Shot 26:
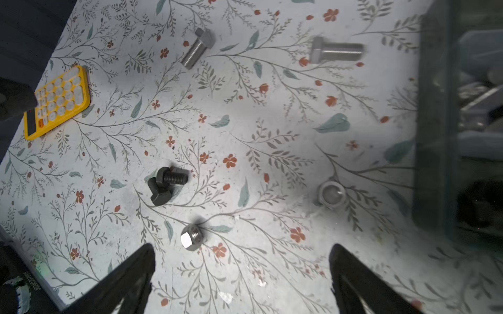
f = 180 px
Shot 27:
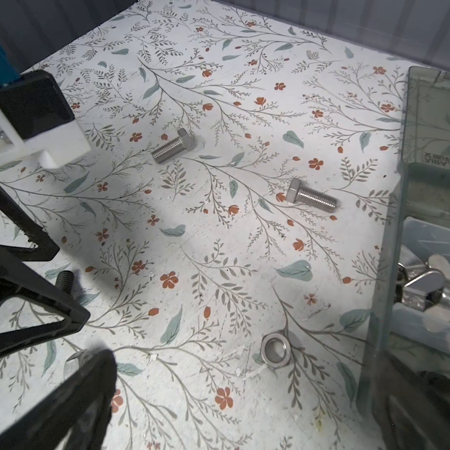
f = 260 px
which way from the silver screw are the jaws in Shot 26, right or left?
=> Left
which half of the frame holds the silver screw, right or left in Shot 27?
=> Right
